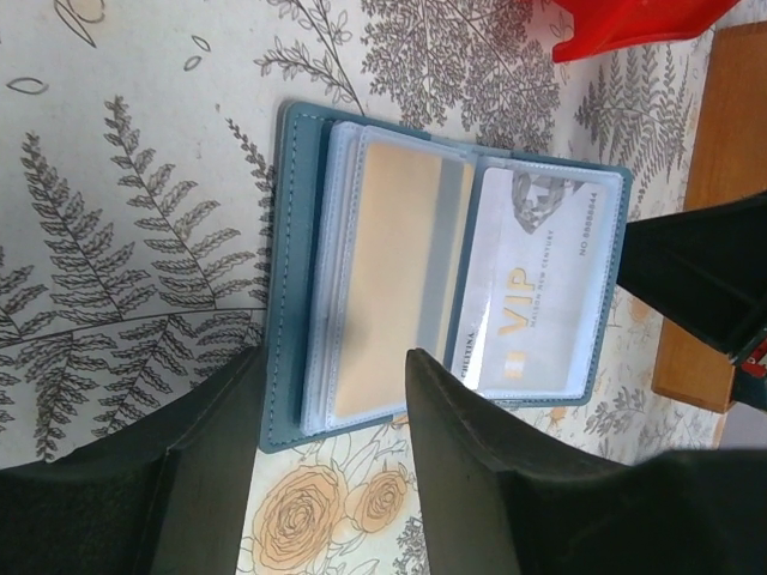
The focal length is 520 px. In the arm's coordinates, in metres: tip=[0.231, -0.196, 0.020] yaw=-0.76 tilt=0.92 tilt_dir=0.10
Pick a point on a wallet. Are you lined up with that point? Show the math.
Wallet: pixel (445, 254)
Where the gripper would land, going straight down: (319, 350)
Error right in the picture ~ 0.052 m
Error up in the picture ~ 0.024 m
Picture right, in the arm's axes = (cos(yaw), sin(yaw)) = (cos(-0.76), sin(-0.76)) = (0.725, -0.689)
Picture up, in the arm's axes = (-sin(yaw), cos(yaw)) = (0.689, 0.725)
Move = error right * picture right + error up * picture up = 0.052 * (0.725, -0.689) + 0.024 * (0.689, 0.725) = (0.054, -0.018) m
New position = tip + move = (0.231, -0.196) + (0.054, -0.018) = (0.285, -0.214) m
Distance to move = sqrt(0.054**2 + (-0.018)**2) = 0.057 m
Lined up (within 0.02 m)? 0.057 >= 0.02, so no
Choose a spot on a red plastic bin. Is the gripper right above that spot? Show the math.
Red plastic bin: pixel (601, 30)
Where the gripper would land, going straight down: (319, 350)
Error right in the picture ~ 0.092 m
Error up in the picture ~ 0.098 m
Picture right, in the arm's axes = (cos(yaw), sin(yaw)) = (cos(-0.76), sin(-0.76)) = (0.725, -0.689)
Picture up, in the arm's axes = (-sin(yaw), cos(yaw)) = (0.689, 0.725)
Move = error right * picture right + error up * picture up = 0.092 * (0.725, -0.689) + 0.098 * (0.689, 0.725) = (0.134, 0.008) m
New position = tip + move = (0.231, -0.196) + (0.134, 0.008) = (0.365, -0.188) m
Distance to move = sqrt(0.134**2 + 0.008**2) = 0.134 m
Lined up (within 0.02 m)? 0.134 >= 0.02, so no
